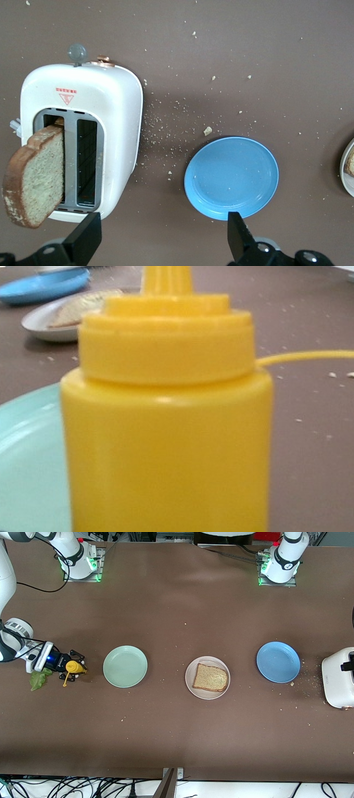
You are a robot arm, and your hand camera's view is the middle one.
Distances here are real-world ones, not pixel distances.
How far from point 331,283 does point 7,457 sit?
50.3cm

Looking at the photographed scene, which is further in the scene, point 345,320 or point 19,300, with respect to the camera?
point 19,300

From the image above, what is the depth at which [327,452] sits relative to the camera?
10.68 inches

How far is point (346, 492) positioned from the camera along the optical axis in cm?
23.7

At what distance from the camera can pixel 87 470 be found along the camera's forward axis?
0.281ft

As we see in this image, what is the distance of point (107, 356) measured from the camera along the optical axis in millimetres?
81

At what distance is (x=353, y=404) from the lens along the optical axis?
313 mm

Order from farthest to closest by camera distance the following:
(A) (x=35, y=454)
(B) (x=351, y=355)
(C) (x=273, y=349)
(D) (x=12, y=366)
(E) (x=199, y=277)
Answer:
1. (E) (x=199, y=277)
2. (D) (x=12, y=366)
3. (C) (x=273, y=349)
4. (B) (x=351, y=355)
5. (A) (x=35, y=454)

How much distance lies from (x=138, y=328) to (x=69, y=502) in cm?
21.6

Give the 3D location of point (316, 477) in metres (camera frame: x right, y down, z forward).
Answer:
(0.085, 0.047, 0.253)

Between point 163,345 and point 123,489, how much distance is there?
0.093 ft

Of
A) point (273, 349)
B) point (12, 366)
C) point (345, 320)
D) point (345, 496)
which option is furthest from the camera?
point (12, 366)

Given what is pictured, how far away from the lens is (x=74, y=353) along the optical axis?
0.537 m

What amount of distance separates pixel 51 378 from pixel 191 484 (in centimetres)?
42.2

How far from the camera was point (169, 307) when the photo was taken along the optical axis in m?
0.080

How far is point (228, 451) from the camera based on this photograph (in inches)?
3.21

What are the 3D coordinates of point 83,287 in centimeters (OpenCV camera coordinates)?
(-19.9, -23.9, 89.5)

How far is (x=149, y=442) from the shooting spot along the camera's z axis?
0.079 meters

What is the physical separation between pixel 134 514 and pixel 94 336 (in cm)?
3.5

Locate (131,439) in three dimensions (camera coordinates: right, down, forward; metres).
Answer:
(-0.008, 0.007, 0.079)

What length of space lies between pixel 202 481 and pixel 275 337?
15.78 inches

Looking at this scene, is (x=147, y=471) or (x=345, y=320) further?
(x=345, y=320)

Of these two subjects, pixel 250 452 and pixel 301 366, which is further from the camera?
pixel 301 366
